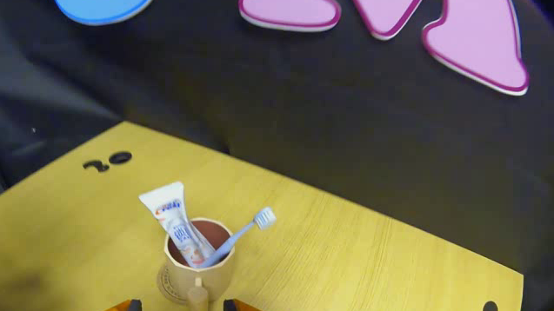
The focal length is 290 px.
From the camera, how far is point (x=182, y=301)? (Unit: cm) 30.3
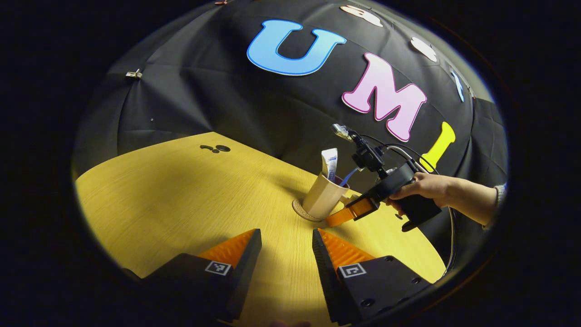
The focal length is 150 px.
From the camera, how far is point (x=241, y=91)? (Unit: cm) 43.9
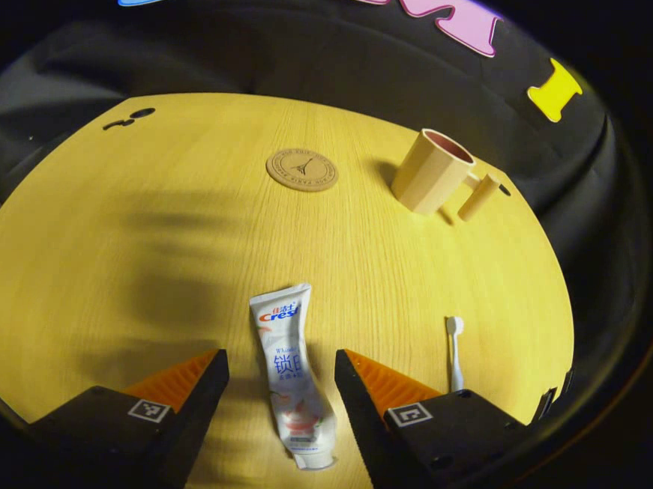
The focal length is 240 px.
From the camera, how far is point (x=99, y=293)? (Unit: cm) 12.7
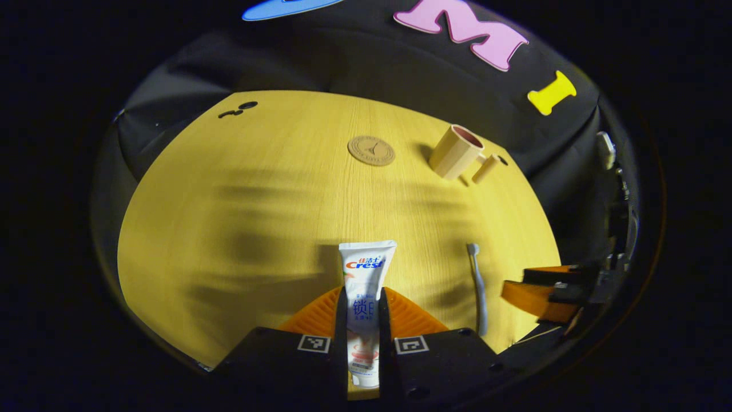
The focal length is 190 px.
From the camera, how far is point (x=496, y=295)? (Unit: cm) 21.7
